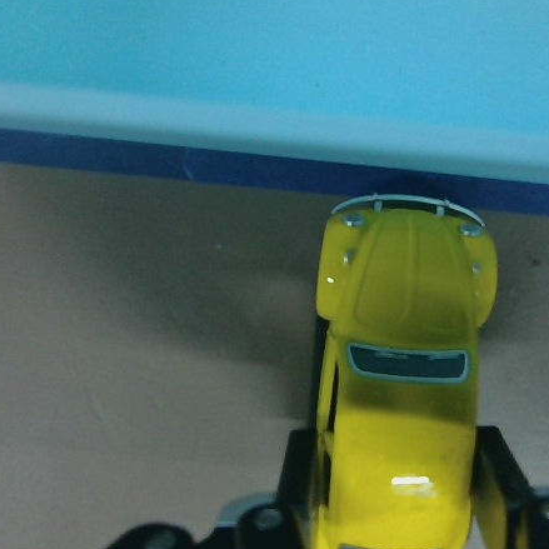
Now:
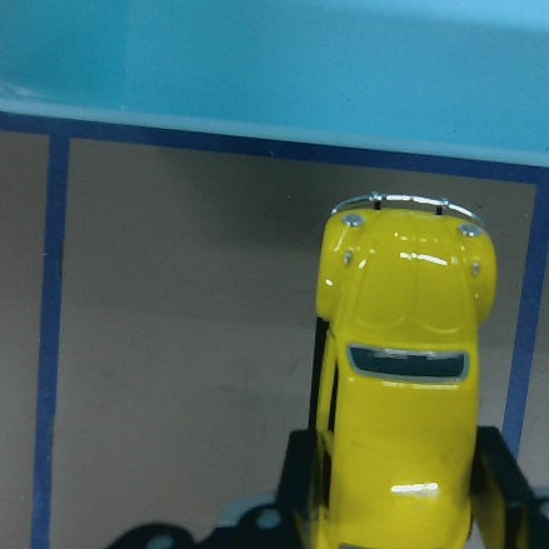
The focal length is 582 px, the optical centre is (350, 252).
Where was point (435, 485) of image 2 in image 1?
moved
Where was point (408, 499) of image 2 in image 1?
moved
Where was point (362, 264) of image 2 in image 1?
moved
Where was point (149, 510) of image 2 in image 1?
out of view
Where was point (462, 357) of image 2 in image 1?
moved
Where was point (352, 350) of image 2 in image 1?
moved
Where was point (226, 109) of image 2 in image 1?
[114, 100]
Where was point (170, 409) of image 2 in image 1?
out of view
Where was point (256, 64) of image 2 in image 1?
[164, 25]
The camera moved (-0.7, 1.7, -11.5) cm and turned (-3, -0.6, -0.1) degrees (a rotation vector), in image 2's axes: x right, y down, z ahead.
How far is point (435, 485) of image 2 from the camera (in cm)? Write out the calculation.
In image 1: it moved, so can't triangulate
Estimated depth ≈ 13.6 cm
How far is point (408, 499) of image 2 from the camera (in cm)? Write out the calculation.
In image 1: it moved, so can't triangulate
Estimated depth ≈ 13.6 cm
